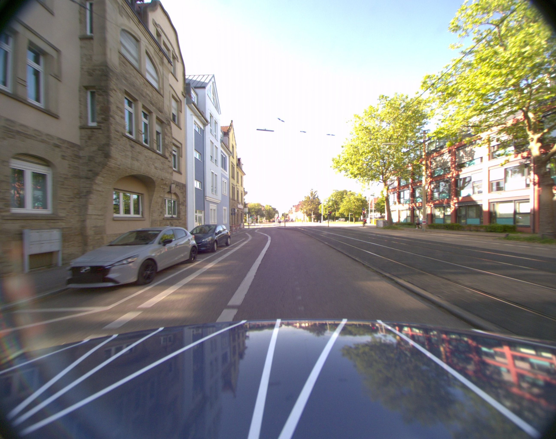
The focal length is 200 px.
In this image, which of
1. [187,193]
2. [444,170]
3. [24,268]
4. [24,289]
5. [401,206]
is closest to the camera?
[24,289]

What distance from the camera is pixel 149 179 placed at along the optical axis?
10380mm

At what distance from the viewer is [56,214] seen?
22.7 feet

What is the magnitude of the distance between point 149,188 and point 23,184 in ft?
16.2

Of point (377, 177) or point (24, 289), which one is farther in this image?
point (377, 177)

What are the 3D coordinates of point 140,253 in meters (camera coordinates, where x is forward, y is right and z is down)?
(5.19, -3.68, 0.84)

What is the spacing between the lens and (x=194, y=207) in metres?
17.3

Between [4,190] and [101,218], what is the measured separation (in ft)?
9.45

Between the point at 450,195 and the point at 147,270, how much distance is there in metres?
31.5

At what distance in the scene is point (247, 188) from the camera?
42156mm

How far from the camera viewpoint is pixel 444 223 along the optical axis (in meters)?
23.7

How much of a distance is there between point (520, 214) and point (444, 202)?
26.0ft

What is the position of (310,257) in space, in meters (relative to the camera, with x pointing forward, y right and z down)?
(8.25, 1.31, 1.52)

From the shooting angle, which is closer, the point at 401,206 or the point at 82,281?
the point at 82,281

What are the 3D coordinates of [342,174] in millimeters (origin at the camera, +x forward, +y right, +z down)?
(34304, 11206, -8286)

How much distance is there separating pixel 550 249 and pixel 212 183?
24614 mm

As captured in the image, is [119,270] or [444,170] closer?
[119,270]

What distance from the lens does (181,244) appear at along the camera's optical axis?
276 inches

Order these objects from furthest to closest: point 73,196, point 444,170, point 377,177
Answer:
point 377,177, point 444,170, point 73,196

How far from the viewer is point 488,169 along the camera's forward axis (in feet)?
63.9

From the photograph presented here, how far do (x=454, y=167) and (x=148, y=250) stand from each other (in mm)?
31225

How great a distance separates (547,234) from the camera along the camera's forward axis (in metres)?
11.4

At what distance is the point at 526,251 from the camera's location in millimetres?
8904
